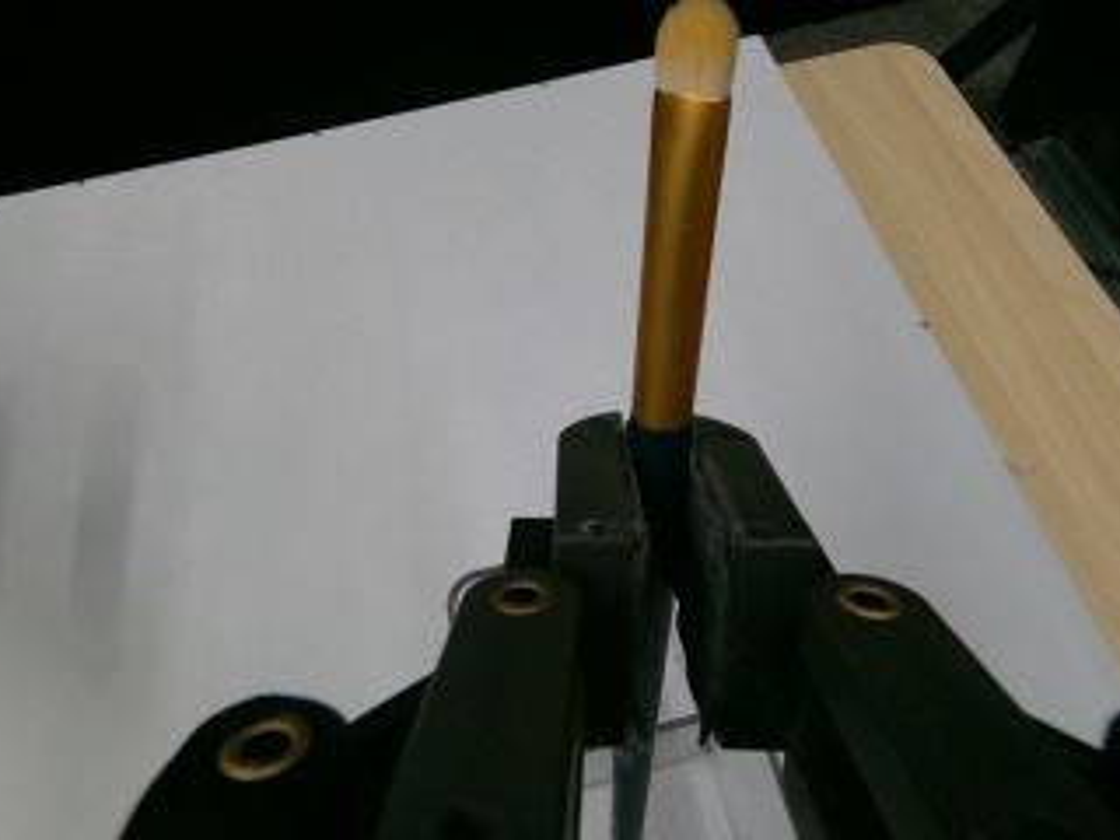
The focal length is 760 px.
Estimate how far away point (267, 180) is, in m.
0.390
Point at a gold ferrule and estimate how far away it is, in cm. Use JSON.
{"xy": [691, 120], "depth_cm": 7.1}
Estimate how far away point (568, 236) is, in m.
0.362
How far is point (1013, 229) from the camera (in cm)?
38.1
